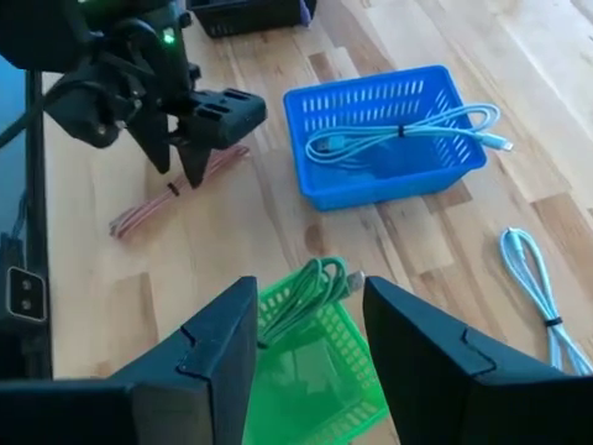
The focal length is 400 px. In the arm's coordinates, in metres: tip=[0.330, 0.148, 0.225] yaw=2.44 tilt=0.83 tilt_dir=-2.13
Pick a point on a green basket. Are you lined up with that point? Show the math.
Green basket: pixel (318, 402)
Spot straight below the gripper: (339, 376)
Error right in the picture: about -0.018 m
Error up in the picture: about -0.019 m
Picture right, in the arm's axes = (cos(yaw), sin(yaw)) = (cos(2.44), sin(2.44)) = (-0.764, 0.645)
Picture up, in the arm's axes = (-sin(yaw), cos(yaw)) = (-0.645, -0.764)
Move = error right * picture right + error up * picture up = -0.018 * (-0.764, 0.645) + (-0.019) * (-0.645, -0.764) = (0.026, 0.003) m
New position = tip + move = (0.330, 0.148) + (0.026, 0.003) = (0.356, 0.151) m
Length of the move = sqrt(0.026^2 + 0.003^2) = 0.026 m
Lined up (within 0.02 m)? 0.026 >= 0.02, so no
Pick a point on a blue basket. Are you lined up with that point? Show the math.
Blue basket: pixel (414, 177)
Spot straight below the gripper: (339, 376)
Error right in the picture: about 0.073 m
Error up in the picture: about 0.146 m
Picture right, in the arm's axes = (cos(yaw), sin(yaw)) = (cos(2.44), sin(2.44)) = (-0.764, 0.645)
Picture up, in the arm's axes = (-sin(yaw), cos(yaw)) = (-0.645, -0.764)
Move = error right * picture right + error up * picture up = 0.073 * (-0.764, 0.645) + 0.146 * (-0.645, -0.764) = (-0.150, -0.064) m
New position = tip + move = (0.330, 0.148) + (-0.150, -0.064) = (0.180, 0.084) m
Length of the move = sqrt((-0.150)^2 + (-0.064)^2) = 0.163 m
Lined up (within 0.02 m)? 0.163 >= 0.02, so no
